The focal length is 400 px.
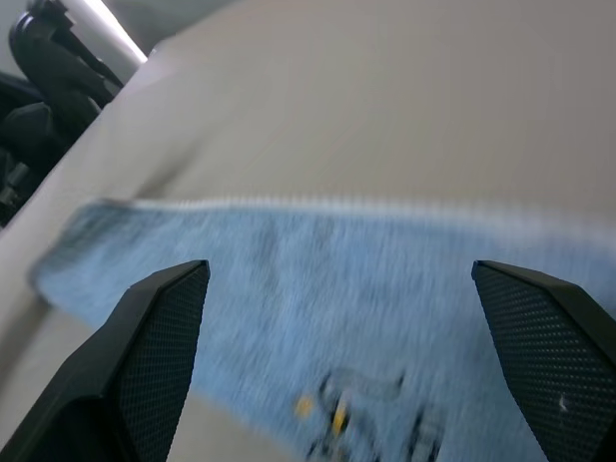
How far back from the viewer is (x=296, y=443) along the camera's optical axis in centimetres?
15.0

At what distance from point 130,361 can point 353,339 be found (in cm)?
11.4

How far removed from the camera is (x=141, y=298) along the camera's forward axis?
74 millimetres

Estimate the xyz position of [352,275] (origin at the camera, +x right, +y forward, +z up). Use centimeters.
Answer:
(2.1, 18.2, -2.1)

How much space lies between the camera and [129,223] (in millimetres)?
341

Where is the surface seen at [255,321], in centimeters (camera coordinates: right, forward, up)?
(-2.6, 19.2, -4.4)

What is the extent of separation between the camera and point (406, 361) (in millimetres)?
146

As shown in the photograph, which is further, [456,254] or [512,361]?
[456,254]

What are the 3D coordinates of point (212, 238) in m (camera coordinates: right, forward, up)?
(-0.063, 0.259, -0.005)

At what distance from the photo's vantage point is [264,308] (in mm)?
194

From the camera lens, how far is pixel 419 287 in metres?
0.161

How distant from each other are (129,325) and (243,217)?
19.1cm

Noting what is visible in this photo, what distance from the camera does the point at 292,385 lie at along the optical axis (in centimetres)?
16.2

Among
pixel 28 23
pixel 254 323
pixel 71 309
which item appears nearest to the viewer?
pixel 254 323

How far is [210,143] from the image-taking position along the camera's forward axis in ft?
1.216

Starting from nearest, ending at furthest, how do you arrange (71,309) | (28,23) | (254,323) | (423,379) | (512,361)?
(512,361)
(423,379)
(254,323)
(71,309)
(28,23)

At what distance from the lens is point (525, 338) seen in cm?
8.1

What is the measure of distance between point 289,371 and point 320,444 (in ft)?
0.106

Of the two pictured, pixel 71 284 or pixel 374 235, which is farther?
pixel 71 284

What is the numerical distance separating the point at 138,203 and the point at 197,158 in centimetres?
6.9

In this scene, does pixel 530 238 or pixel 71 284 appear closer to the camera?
pixel 530 238

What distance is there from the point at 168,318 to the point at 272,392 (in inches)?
4.08
